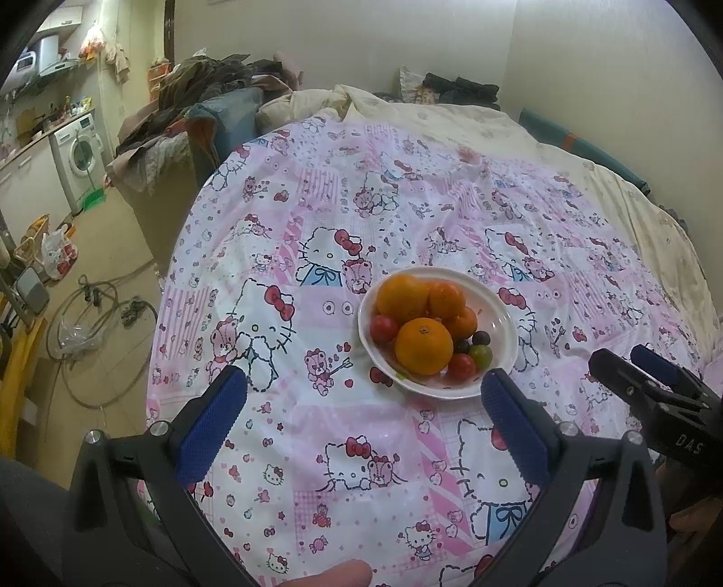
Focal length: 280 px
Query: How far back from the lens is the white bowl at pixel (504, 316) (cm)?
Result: 33.2 cm
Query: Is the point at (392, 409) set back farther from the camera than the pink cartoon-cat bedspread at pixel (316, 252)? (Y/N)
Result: N
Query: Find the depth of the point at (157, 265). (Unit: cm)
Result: 84.0 cm
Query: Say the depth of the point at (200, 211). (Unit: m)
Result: 0.374 m
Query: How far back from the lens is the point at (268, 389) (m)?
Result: 0.238 m
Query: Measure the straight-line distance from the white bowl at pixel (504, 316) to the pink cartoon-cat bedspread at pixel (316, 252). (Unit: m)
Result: 0.274 m
